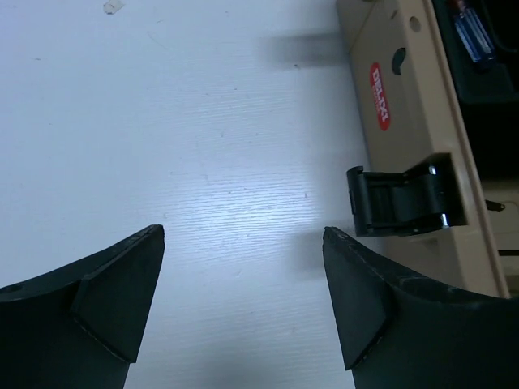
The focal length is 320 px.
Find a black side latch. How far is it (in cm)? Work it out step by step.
Location: (415, 202)
Endpoints: (402, 174), (410, 234)
Span in the image = √((410 − 402)² + (234 − 174)²) = 61 px
Physical span ≈ 4.7 cm
Distance = focal length × physical span ÷ span in the image = 320 × 4.7 ÷ 61 = 24.7 cm
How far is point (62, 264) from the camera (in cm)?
34.7
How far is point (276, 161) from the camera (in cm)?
38.8
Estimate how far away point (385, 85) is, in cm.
32.1
